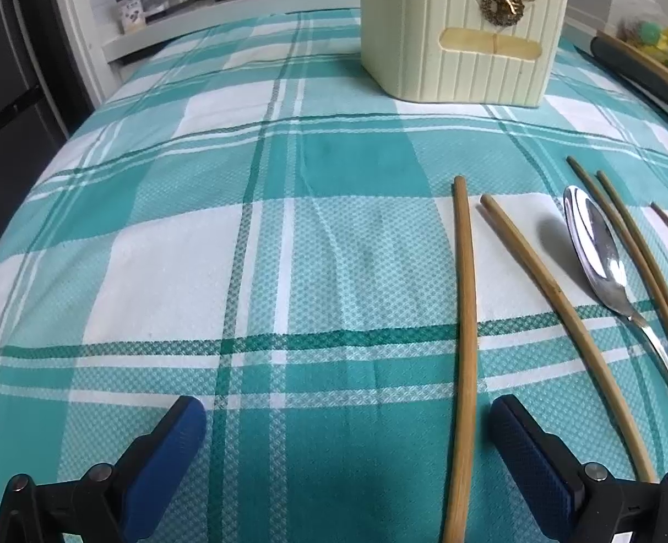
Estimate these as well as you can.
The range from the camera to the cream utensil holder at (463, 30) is 18.7 cm.
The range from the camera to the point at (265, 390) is 11.0 cm.
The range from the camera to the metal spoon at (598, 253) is 11.6 cm.
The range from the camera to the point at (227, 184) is 18.2 cm.
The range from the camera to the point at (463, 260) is 13.8 cm.
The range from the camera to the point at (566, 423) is 9.3 cm.
